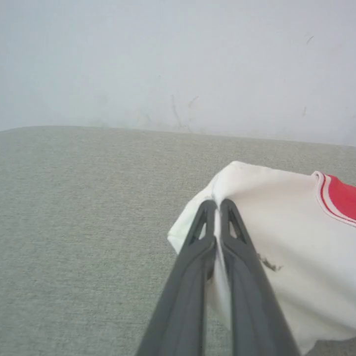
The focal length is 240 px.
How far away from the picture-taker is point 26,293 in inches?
7.09

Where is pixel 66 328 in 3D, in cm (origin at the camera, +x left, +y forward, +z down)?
(6.9, 15.8, 9.4)

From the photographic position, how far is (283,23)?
376 mm

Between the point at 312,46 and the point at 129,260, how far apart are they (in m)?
0.440

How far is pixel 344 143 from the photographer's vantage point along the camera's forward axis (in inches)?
19.01

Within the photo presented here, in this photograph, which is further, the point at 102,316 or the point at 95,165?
the point at 95,165

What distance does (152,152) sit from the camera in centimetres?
30.5

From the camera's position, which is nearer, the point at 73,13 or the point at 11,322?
the point at 11,322

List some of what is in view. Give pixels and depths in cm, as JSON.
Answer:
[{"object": "pale wall", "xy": [227, 63], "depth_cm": 43.6}]

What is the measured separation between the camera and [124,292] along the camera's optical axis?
0.562 ft

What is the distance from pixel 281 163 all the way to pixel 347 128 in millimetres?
310

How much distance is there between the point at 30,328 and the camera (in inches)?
6.35

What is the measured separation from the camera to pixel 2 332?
16.2 centimetres

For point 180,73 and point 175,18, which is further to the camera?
point 180,73

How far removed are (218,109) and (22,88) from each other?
1.294 ft

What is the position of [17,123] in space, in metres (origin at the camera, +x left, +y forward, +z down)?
(0.350, 0.609, -0.119)

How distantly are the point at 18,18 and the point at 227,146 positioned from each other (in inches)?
16.86

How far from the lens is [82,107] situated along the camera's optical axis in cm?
55.3
